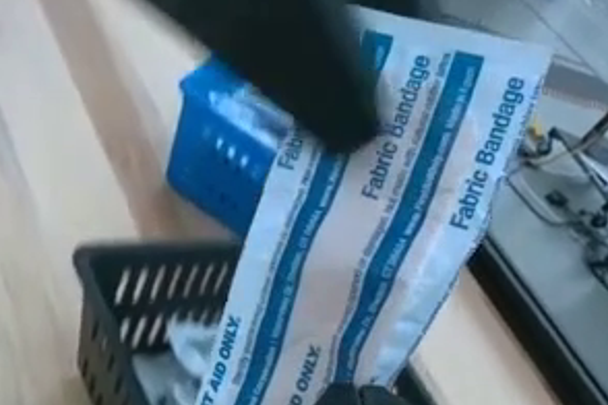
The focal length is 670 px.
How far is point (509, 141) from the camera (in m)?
0.11
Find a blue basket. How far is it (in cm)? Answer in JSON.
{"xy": [232, 129], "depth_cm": 29.6}
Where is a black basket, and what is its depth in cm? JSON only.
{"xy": [154, 284], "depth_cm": 23.3}
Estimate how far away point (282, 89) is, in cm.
9.6
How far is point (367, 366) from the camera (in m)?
0.12
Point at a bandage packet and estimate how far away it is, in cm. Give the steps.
Pixel: (369, 222)
Edge pixels: (252, 224), (442, 299)
Size in the image = √((442 - 252)² + (299 - 224)²) = 204 px
True size ≈ 3.7 cm
Depth = focal length · true size / size in the image = 670 · 3.7 / 204 = 12.2 cm
